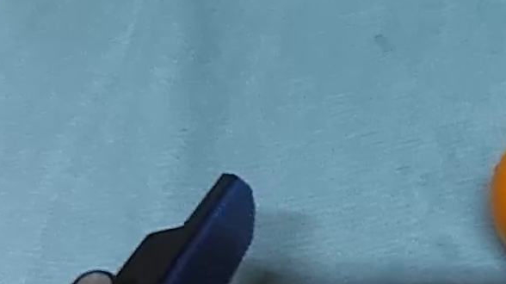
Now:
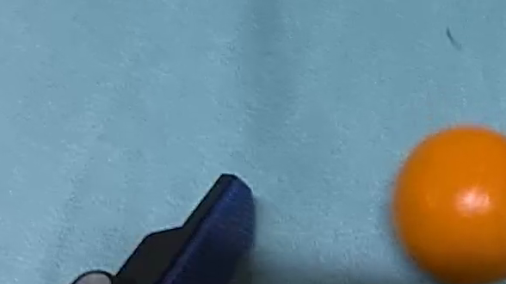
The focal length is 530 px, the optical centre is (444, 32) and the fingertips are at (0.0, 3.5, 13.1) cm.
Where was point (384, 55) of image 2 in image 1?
[313, 68]
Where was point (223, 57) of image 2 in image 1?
[165, 87]
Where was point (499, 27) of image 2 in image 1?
[432, 27]
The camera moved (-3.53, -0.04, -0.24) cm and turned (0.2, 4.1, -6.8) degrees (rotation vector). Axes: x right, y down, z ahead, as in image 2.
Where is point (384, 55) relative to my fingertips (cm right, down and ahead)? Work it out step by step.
Match in image 1: (313, 68)
Lens distortion: small
Without the rotation = (313, 68) rotated by (-0.2, -4.1, 6.8) degrees = (268, 52)
Shift in x = 268 − 384 = -116 px
Pixels from centre = 268 − 444 = -176 px
Depth = (focal length × move right − pixels from centre × move ahead) / shift = (530 × (-3.53) − (-176) × (-0.24)) / (-116) = (-1870.9 − 42.24) / (-116) = -1913.14 / (-116) = 16.5 cm
Right of the camera = (x − centre x) × depth / focal length = (384 − 444) × 16.5 / 530 = -1.9 cm
Down from the camera = (y − centre y) × depth / focal length = (55 − 32) × 16.5 / 530 = 0.7 cm
From the fingertips = (right, down, depth) − fingertips = (-1.9, 0.7, 16.5) − (0.0, 3.5, 13.1) = (-1.9, -2.8, 3.4) cm
Would closing now pinch that exact spot? no
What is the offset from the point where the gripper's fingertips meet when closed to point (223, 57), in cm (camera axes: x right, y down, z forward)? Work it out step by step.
Match in image 1: (165, 87)
Lens distortion: too large to triangulate
Estimated depth ≈ 15.0 cm
Right of the camera ≈ -6.7 cm
Down from the camera ≈ 0.8 cm
From the fingertips = (right, down, depth) − fingertips = (-6.7, 0.8, 15.0) − (0.0, 3.5, 13.1) = (-6.7, -2.7, 1.9) cm
Would closing now pinch that exact spot? no
